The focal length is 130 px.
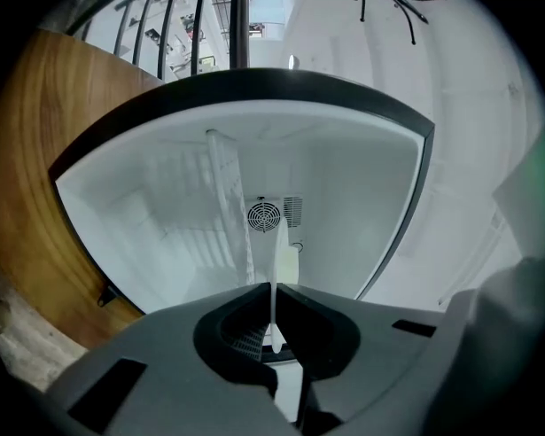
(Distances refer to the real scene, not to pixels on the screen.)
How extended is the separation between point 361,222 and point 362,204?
31 millimetres

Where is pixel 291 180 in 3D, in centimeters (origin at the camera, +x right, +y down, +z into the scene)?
(4.5, -9.2, 31.8)

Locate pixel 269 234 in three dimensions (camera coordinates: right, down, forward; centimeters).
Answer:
(-0.8, 4.7, 38.2)

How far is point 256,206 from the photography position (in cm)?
34.0

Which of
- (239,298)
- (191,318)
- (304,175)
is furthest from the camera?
(304,175)

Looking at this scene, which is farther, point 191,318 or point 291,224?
point 291,224

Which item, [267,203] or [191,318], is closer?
[191,318]

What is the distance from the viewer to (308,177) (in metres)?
0.32

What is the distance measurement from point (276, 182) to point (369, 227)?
219mm

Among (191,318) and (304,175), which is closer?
(191,318)

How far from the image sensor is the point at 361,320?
0.145ft

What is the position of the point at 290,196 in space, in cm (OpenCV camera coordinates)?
(4.5, -5.6, 33.8)

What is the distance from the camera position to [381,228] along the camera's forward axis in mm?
161

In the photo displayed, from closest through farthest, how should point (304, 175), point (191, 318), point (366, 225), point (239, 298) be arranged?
point (191, 318) → point (239, 298) → point (366, 225) → point (304, 175)

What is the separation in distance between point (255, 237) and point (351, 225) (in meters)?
0.25

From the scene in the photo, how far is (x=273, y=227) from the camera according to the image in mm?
372

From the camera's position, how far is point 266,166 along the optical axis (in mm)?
297

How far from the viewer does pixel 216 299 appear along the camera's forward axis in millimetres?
71

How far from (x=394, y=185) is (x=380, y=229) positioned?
0.212ft

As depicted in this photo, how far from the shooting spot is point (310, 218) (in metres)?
0.36

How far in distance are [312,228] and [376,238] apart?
0.662ft

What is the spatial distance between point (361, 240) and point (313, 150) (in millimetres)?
222

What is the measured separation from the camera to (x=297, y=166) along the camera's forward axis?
0.995 feet
